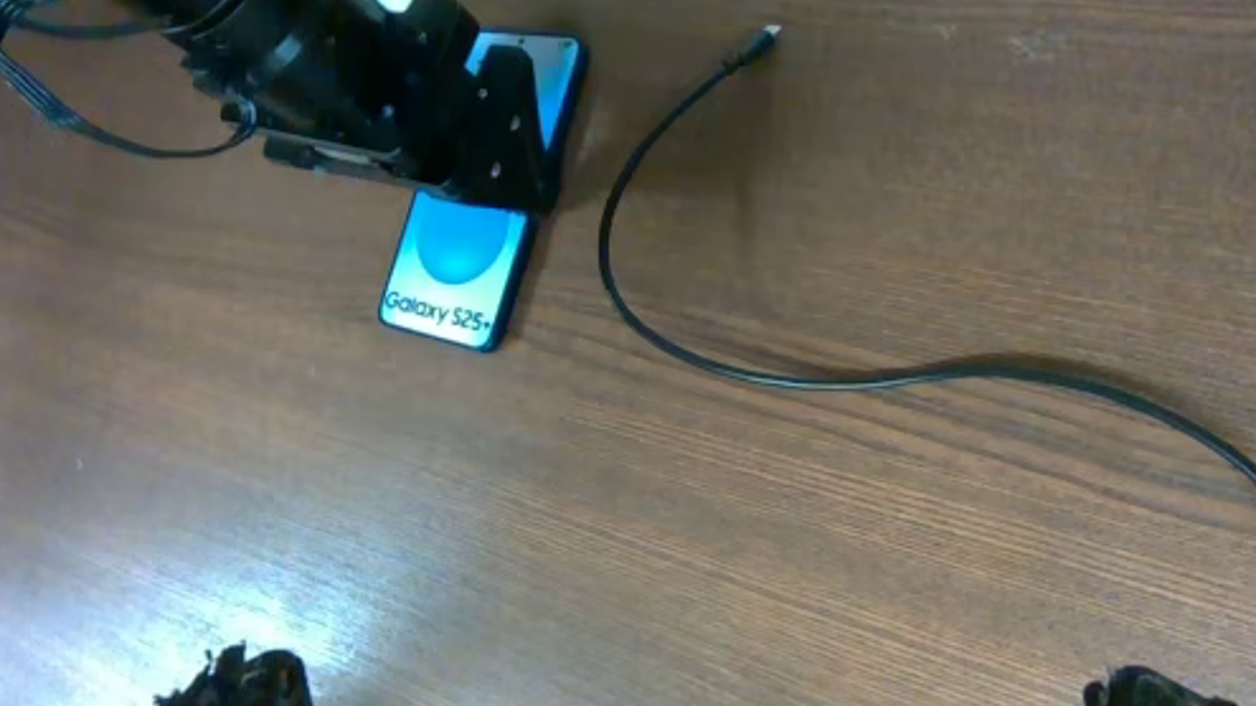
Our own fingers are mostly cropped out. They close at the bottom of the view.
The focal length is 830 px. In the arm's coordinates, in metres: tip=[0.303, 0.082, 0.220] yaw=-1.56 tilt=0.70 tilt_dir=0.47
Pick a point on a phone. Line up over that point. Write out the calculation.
Phone: at (463, 245)
Spot straight below the gripper: (929, 599)
Gap right in the picture ≈ -0.212 m
Gap up in the picture ≈ 0.161 m
Picture right, in the arm's axes = (cos(yaw), sin(yaw)) = (cos(-1.56), sin(-1.56)) = (0.011, -1.000)
Picture up, in the arm's axes = (-sin(yaw), cos(yaw)) = (1.000, 0.011)
Move = gap right × picture right + gap up × picture up = -0.212 × (0.011, -1.000) + 0.161 × (1.000, 0.011) = (0.159, 0.214) m
Goal = tip + move = (0.303, 0.082) + (0.159, 0.214) = (0.462, 0.296) m
Length of the move = √(0.159² + 0.214²) = 0.267 m
Lined up already (within 0.02 m)? 0.267 ≥ 0.02, so no
